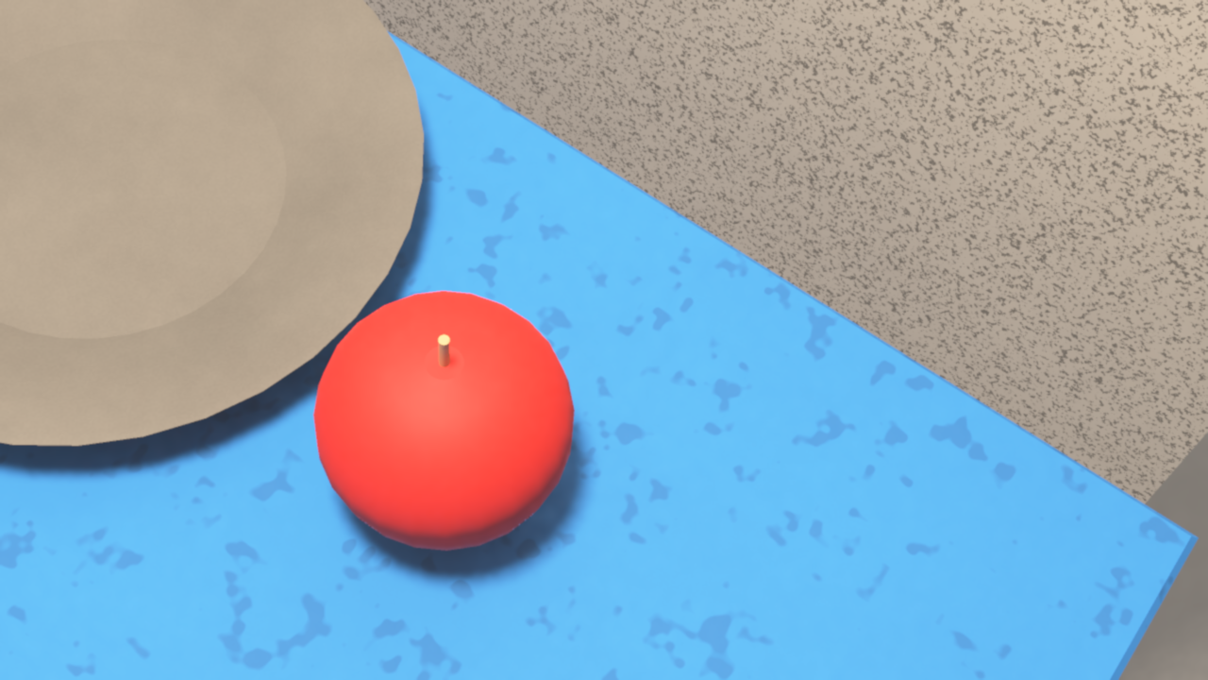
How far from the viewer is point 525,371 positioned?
1.234 ft

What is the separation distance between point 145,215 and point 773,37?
0.30 metres

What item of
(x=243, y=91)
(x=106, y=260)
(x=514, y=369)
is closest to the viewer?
(x=514, y=369)

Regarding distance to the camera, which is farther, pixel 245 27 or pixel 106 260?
pixel 245 27

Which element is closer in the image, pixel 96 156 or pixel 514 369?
pixel 514 369

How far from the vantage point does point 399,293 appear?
0.44 m

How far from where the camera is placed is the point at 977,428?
437mm

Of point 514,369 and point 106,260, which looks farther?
point 106,260

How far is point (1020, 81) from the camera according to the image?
1.958 feet

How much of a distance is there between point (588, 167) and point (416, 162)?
52 mm

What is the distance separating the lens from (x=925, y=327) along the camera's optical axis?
0.74 m

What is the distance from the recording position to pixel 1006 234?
66.2 centimetres

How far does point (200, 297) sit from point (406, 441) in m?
0.10

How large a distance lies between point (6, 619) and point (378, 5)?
1.599 ft

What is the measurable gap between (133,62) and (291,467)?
132 mm

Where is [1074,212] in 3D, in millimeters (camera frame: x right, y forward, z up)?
(176, 629, 48)

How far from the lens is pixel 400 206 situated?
1.427ft

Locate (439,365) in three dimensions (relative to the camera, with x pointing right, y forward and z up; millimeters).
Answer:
(-36, 370, -6)

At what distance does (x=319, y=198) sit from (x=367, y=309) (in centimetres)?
3.3

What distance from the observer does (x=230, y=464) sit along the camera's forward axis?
0.42 m

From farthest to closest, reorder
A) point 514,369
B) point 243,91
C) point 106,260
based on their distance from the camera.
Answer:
point 243,91, point 106,260, point 514,369

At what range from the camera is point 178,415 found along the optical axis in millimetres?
400

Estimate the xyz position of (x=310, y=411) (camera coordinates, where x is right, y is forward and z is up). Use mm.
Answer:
(-74, 424, -18)
